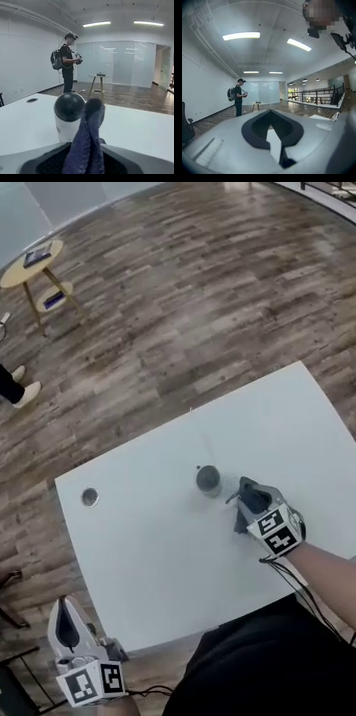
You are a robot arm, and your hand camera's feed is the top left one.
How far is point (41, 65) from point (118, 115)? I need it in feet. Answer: 11.1 feet
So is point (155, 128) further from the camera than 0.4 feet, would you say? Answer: yes
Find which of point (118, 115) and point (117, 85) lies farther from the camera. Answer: point (117, 85)
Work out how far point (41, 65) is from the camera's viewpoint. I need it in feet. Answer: 9.8 feet
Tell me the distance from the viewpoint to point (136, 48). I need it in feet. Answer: 12.2 feet
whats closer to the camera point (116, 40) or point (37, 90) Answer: point (37, 90)
